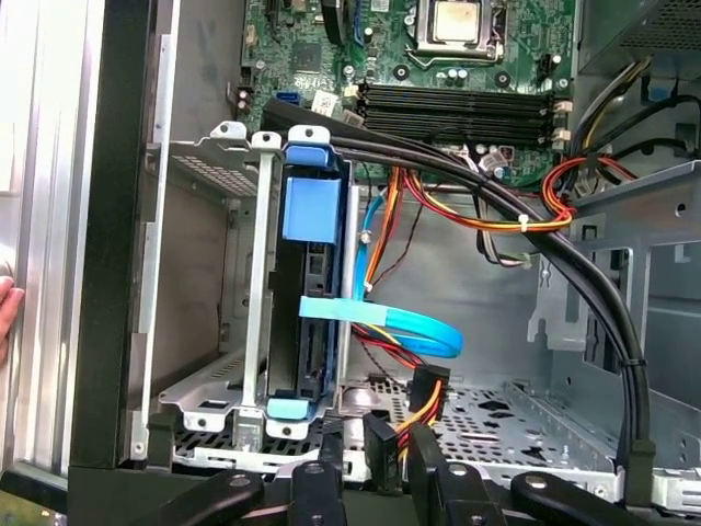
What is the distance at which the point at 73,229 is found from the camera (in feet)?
1.135

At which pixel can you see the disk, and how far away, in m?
(307, 318), 0.184 m

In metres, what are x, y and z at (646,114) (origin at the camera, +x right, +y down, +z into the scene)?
(0.201, -0.105, 0.291)

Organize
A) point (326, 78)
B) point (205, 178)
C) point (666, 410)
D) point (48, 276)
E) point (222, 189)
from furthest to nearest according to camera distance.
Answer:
point (48, 276)
point (326, 78)
point (222, 189)
point (205, 178)
point (666, 410)

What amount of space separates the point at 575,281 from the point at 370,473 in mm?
142

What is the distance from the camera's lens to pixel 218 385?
21.8 cm

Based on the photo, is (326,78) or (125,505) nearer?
(125,505)

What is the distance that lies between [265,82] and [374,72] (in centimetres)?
8.2

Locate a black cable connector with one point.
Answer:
(380, 447)

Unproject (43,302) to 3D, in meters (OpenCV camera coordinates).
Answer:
(-0.249, 0.028, 0.346)

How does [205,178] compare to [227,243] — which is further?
[227,243]

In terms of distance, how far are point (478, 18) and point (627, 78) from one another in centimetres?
11.3

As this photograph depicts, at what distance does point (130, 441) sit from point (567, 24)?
0.382 metres

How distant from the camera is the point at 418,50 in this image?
316mm

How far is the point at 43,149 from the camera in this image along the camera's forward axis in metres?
0.346

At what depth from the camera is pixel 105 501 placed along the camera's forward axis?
0.541 feet

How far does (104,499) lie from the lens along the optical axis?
165 millimetres

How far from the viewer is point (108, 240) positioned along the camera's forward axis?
166mm

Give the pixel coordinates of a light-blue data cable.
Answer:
(385,322)

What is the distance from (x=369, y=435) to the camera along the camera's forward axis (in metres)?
0.163
